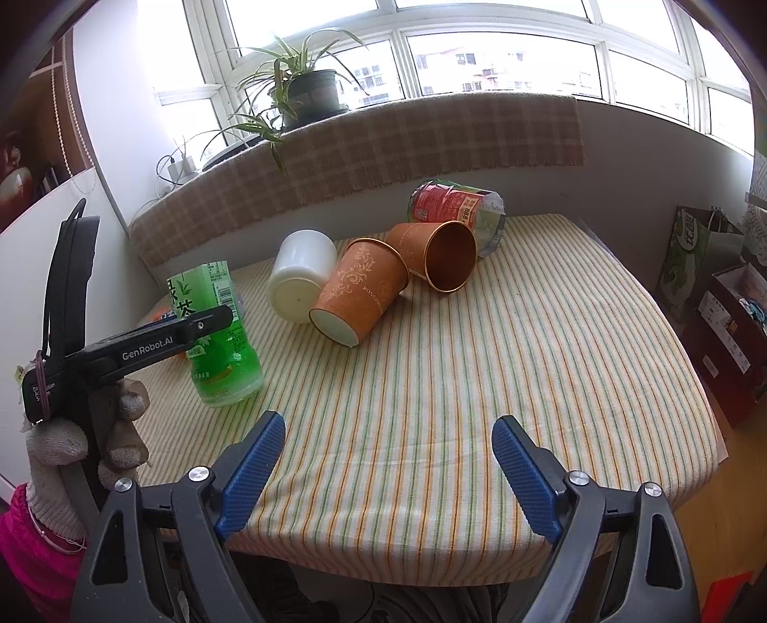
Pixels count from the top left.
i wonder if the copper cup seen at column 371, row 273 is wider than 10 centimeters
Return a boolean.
false
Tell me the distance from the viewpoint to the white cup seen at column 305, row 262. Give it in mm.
Roughly 281 millimeters.
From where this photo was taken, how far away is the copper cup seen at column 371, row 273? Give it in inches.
Around 10.1 inches.
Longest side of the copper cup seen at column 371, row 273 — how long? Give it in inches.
About 4.0 inches.
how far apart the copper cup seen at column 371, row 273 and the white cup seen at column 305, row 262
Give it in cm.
That's roughly 7.5 centimeters.
